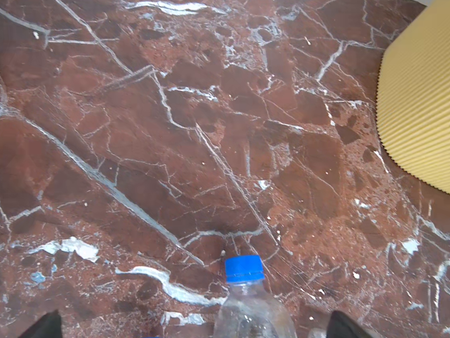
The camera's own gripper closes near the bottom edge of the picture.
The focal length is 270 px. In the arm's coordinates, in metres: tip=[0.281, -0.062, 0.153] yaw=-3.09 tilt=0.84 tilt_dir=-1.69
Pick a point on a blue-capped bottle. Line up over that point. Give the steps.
Blue-capped bottle: pixel (254, 331)
Spot straight below the gripper: (158, 303)
Offset right in the image ≈ 0.063 m
Offset up in the image ≈ -0.014 m
Image right, in the arm's axes = (cos(yaw), sin(yaw)) = (cos(-3.09), sin(-3.09)) = (-0.999, -0.052)
Image up, in the arm's axes = (-sin(yaw), cos(yaw)) = (0.052, -0.999)
Move = offset right · image right + offset up · image up = 0.063 · (-0.999, -0.052) + (-0.014) · (0.052, -0.999) = (-0.064, 0.011) m
Goal = tip + move = (0.281, -0.062) + (-0.064, 0.011) = (0.217, -0.051) m
Length of the move = √((-0.064)² + 0.011²) = 0.065 m
Lined up before the move (within 0.02 m)? 0.065 ≥ 0.02, so no
